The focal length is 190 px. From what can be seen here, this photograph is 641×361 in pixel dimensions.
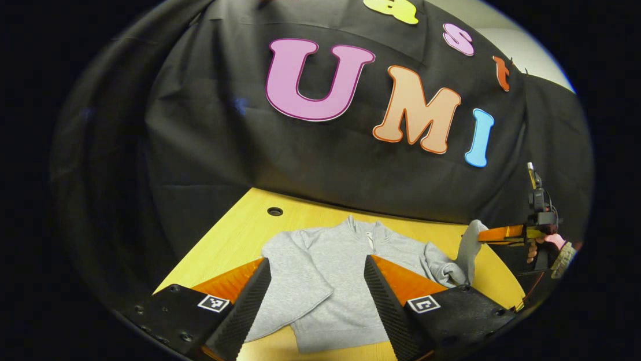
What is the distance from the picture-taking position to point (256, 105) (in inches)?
20.85

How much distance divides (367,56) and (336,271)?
68.1 cm

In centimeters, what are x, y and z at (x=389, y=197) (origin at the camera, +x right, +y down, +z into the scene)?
(26.1, 7.3, 66.7)

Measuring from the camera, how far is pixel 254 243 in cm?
41.0

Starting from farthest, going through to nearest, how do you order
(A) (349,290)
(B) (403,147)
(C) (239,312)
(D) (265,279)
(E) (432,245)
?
(B) (403,147) → (E) (432,245) → (A) (349,290) → (D) (265,279) → (C) (239,312)

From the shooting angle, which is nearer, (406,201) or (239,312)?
(239,312)

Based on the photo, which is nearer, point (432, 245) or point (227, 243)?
point (227, 243)

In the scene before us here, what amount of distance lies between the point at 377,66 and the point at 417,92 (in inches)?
6.57

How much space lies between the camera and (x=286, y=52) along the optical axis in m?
0.45

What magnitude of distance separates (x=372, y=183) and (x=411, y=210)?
0.22 meters

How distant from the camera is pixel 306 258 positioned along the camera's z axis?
37.9 centimetres

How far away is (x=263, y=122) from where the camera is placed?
0.56 m

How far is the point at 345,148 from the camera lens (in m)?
0.60

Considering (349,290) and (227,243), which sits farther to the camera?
(227,243)

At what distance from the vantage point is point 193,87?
424mm

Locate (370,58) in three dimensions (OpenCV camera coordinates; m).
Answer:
(0.158, -0.435, 0.446)

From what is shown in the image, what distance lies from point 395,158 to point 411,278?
578 mm

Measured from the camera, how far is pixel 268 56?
0.45 meters

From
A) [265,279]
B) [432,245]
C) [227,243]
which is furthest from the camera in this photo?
[432,245]

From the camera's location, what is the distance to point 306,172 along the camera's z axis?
64.3cm

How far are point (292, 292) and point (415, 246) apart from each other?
1.301 ft

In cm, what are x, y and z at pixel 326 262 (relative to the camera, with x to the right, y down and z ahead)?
(1.5, 21.4, 39.0)

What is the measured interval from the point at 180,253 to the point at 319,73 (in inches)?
38.55
